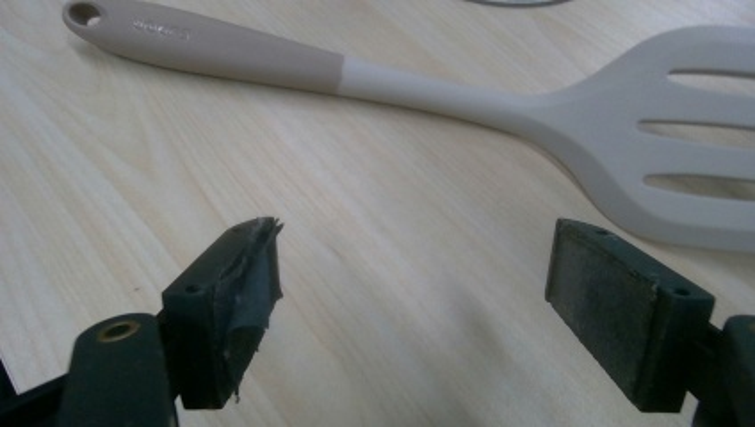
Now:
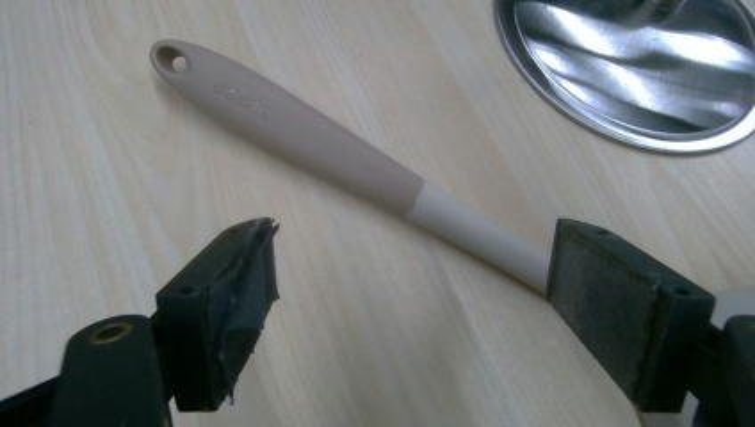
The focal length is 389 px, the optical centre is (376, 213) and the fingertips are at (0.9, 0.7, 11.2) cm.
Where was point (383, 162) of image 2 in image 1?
[303, 48]
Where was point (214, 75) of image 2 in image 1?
[128, 14]
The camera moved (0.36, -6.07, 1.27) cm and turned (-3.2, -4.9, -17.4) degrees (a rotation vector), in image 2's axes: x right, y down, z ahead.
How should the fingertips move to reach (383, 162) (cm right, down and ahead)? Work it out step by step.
Same point in image 1: (303, 48)
Lens distortion: small
Corrected for the turn = (303, 48) rotated by (3.2, 4.9, 17.4) degrees = (392, 14)
Parallax in y = 14 - 162 = -148 px
Pixels from centre = 14 - 213 = -199 px
Depth = (focal length * move down - pixels from centre * move ahead) / parallax = (389 * (-6.07) - (-199) * 1.27) / (-148) = (-2361.23 - (-252.73)) / (-148) = -2108.5 / (-148) = 14.2 cm
Right of the camera = (x - centre x) * depth / focal length = (383 - 376) * 14.2 / 389 = 0.3 cm
Down from the camera = (y - centre y) * depth / focal length = (162 - 213) * 14.2 / 389 = -1.9 cm
From the fingertips = (right, down, depth) - fingertips = (0.3, -1.9, 14.2) - (0.9, 0.7, 11.2) = (-0.6, -2.6, 3.0) cm
Between the fingers? no
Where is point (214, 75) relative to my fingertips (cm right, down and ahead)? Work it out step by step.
Same point in image 1: (128, 14)
Lens distortion: small
Corrected for the turn = (128, 14) rotated by (3.2, 4.9, 17.4) degrees = (236, -65)
Parallax in y = -65 - 75 = -140 px
Pixels from centre = -65 - 213 = -278 px
Depth = (focal length * move down - pixels from centre * move ahead) / parallax = (389 * (-6.07) - (-278) * 1.27) / (-140) = (-2361.23 - (-353.06)) / (-140) = -2008.17 / (-140) = 14.3 cm
Right of the camera = (x - centre x) * depth / focal length = (214 - 376) * 14.3 / 389 = -6.0 cm
Down from the camera = (y - centre y) * depth / focal length = (75 - 213) * 14.3 / 389 = -5.1 cm
From the fingertips = (right, down, depth) - fingertips = (-6.0, -5.1, 14.3) - (0.9, 0.7, 11.2) = (-6.9, -5.8, 3.1) cm
Between the fingers? no
